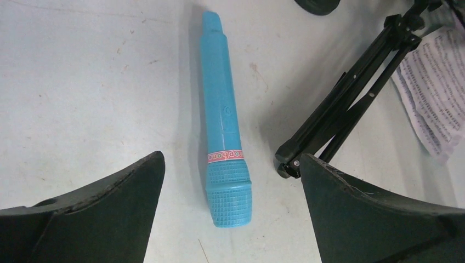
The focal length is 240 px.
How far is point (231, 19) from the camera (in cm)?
30.3
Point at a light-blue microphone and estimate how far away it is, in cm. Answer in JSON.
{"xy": [225, 137], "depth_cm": 22.9}
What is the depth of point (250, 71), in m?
0.299
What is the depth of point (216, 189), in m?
0.216
